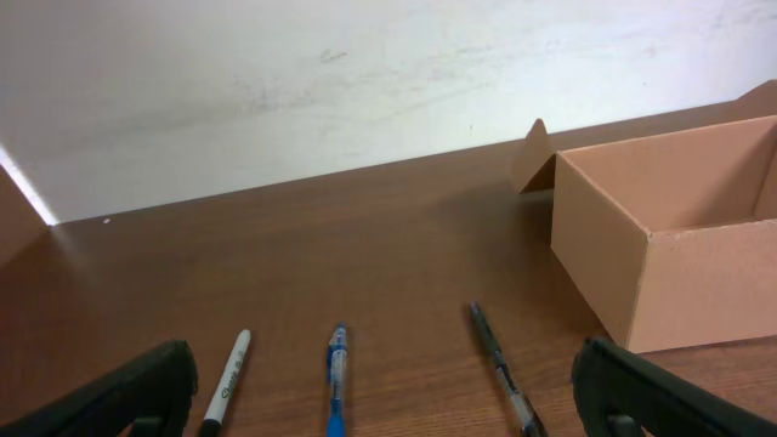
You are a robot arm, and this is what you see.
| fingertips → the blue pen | 8.9 inches |
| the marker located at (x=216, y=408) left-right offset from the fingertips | Left: 4.8 inches |
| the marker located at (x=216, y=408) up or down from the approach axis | Down |
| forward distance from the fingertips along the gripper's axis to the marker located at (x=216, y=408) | 4.7 inches |
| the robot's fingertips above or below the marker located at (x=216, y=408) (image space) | Above |
